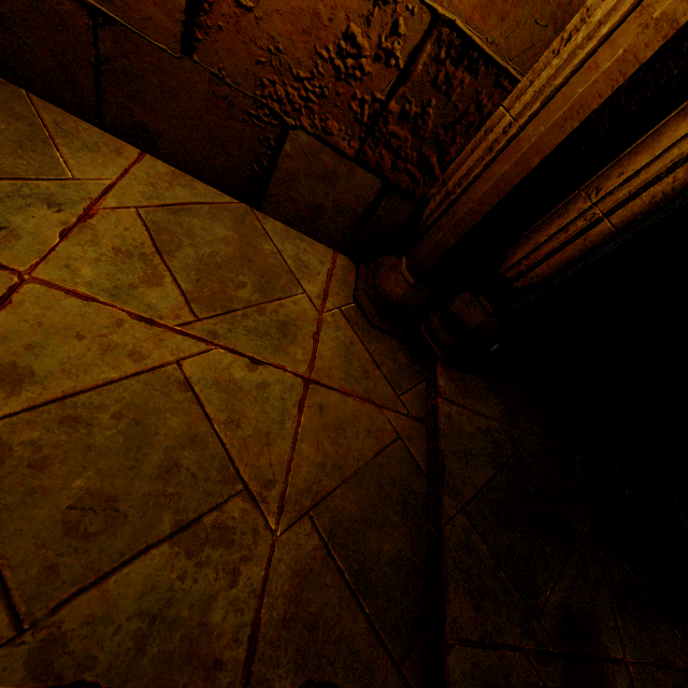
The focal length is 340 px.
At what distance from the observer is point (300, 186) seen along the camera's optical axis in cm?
185

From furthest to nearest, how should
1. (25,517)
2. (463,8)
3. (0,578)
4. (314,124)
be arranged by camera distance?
(314,124), (463,8), (25,517), (0,578)

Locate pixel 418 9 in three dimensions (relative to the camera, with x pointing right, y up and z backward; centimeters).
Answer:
(27, 120, -124)

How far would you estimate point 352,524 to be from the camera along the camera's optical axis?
1.41 meters

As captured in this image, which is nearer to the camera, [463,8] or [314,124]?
[463,8]

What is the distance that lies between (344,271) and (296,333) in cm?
61

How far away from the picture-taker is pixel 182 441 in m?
1.26

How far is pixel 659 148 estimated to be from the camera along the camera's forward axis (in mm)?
1228

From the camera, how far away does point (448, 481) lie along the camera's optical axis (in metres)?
1.63

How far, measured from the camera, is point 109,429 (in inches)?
46.0

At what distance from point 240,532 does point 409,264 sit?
149cm

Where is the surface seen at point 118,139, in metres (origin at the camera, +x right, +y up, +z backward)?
(-1.16, 1.05, -1.77)

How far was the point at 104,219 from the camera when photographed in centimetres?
152

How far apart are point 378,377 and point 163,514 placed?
113 centimetres

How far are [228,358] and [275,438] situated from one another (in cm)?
40

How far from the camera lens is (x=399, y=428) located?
69.2 inches

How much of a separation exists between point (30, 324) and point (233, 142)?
1190 millimetres

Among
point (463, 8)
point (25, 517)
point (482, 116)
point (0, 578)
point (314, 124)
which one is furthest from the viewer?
point (314, 124)

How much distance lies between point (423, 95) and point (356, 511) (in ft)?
5.81

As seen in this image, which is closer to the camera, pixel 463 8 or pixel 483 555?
pixel 463 8

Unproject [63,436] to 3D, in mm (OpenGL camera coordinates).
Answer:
(-898, -298, -1103)

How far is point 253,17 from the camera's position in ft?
4.31

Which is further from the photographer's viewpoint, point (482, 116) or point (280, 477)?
point (482, 116)
